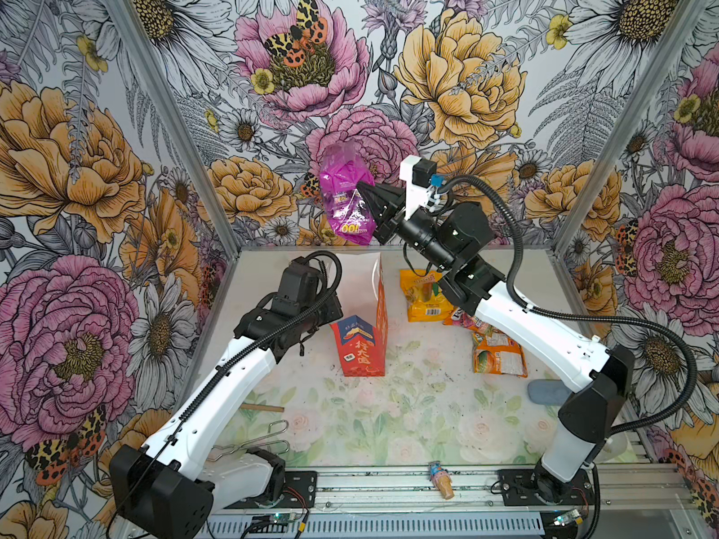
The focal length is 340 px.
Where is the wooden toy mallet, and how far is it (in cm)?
(245, 406), 87.4 cm
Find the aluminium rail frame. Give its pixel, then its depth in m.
(458, 502), 0.748 m
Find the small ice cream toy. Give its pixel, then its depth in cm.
(441, 479), 74.4 cm
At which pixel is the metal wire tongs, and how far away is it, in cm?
(244, 445), 81.4 cm
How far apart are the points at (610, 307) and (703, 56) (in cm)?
62.5
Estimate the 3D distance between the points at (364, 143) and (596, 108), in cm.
62.6
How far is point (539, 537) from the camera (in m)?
0.708
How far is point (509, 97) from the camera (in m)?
0.885
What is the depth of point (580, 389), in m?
0.464
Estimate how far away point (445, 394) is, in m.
0.899
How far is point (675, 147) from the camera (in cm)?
78.7
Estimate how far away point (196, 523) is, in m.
0.430
